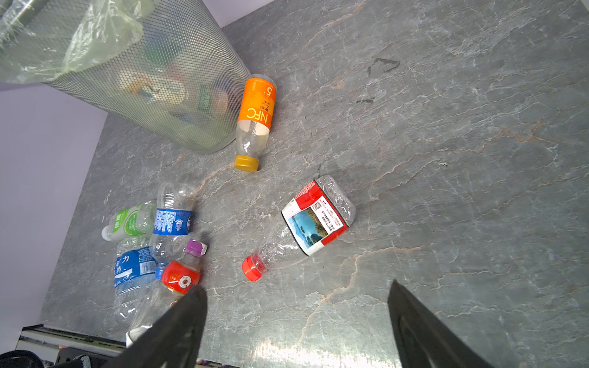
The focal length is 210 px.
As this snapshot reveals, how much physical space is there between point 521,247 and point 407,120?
0.602ft

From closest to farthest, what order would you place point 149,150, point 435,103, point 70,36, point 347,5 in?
point 70,36 → point 435,103 → point 347,5 → point 149,150

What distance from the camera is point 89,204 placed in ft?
2.004

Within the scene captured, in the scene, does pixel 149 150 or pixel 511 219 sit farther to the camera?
pixel 149 150

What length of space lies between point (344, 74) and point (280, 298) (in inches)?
13.95

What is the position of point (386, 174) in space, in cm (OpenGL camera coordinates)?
(12.7, 1.3, -29.4)

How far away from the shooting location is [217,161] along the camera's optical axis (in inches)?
17.37

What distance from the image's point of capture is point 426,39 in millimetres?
323

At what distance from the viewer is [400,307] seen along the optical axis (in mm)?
83

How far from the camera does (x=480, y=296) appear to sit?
22.2 centimetres

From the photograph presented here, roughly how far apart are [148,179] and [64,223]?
337 mm

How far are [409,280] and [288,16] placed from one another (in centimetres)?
53.9

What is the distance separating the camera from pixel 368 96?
13.29 inches

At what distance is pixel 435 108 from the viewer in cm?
29.0

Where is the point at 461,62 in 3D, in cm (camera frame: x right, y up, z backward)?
(23.6, 16.1, -29.2)

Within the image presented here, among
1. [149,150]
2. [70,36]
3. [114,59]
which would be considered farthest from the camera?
[149,150]

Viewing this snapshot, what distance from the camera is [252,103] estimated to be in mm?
361

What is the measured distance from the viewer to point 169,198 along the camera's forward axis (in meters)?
0.375

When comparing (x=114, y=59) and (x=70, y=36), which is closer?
(x=70, y=36)

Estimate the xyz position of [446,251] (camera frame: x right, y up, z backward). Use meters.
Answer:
(0.173, -0.072, -0.243)

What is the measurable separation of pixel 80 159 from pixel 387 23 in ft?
2.988

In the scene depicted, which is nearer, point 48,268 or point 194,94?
point 194,94

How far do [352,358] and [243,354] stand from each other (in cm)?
15.3
